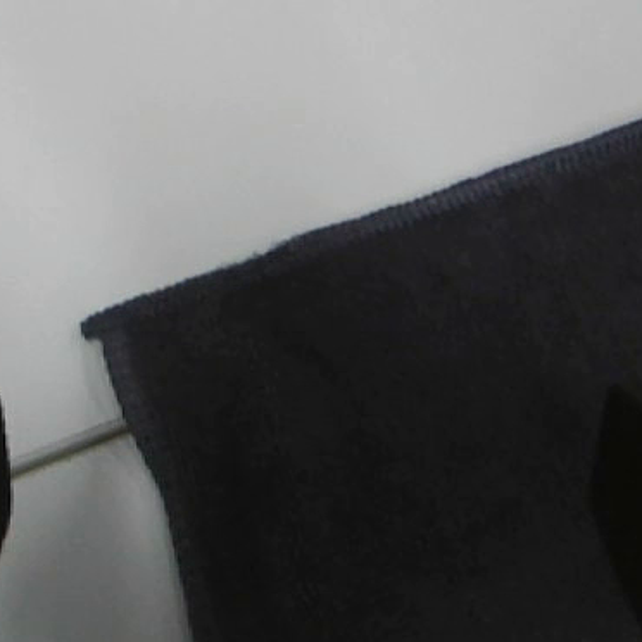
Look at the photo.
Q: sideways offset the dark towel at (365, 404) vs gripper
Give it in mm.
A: 15 millimetres to the right
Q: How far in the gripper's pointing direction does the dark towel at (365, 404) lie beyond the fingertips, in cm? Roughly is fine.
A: Roughly 7 centimetres
